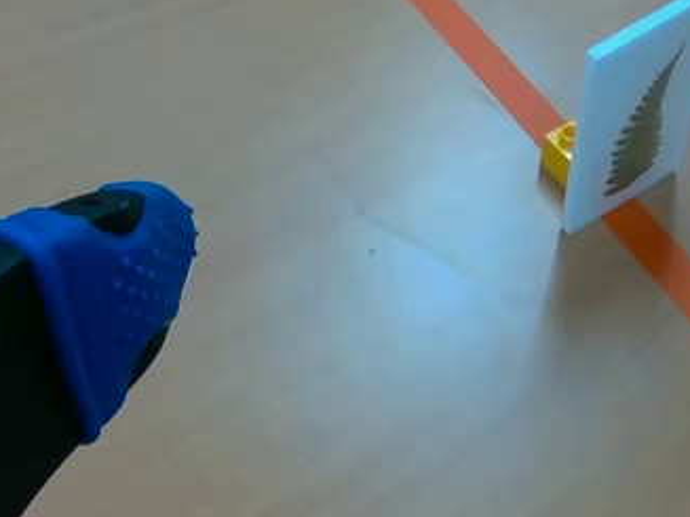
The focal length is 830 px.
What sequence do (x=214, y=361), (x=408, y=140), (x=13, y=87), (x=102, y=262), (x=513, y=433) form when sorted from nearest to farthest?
1. (x=102, y=262)
2. (x=513, y=433)
3. (x=214, y=361)
4. (x=408, y=140)
5. (x=13, y=87)

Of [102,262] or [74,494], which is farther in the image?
[74,494]

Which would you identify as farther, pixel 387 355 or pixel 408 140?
pixel 408 140

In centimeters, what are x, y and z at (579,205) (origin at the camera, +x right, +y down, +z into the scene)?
(9.4, -2.1, 32.7)

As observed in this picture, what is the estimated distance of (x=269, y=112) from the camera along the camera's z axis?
38.3cm

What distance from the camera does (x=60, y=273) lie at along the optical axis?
0.090 meters

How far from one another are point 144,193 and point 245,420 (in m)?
0.218

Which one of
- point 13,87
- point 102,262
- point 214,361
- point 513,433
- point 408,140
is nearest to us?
point 102,262

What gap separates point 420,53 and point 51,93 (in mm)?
172

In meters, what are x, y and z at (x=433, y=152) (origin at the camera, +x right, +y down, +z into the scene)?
(0.039, -0.047, 0.365)

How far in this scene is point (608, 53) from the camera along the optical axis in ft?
0.857

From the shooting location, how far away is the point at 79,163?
37.5 cm

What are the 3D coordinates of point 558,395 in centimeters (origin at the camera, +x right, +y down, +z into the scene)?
(7.9, 5.1, 30.7)

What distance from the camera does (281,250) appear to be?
346mm

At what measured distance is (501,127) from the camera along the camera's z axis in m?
0.370

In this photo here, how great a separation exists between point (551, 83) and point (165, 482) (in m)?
0.238

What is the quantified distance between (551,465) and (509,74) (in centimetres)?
18.5

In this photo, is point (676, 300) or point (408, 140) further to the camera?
point (408, 140)

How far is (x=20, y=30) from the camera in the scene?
1.369 feet

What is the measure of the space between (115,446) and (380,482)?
0.095 meters

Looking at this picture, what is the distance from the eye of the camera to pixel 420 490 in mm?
295

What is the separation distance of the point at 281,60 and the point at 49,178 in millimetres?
115

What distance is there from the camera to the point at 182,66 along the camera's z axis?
40.0 cm
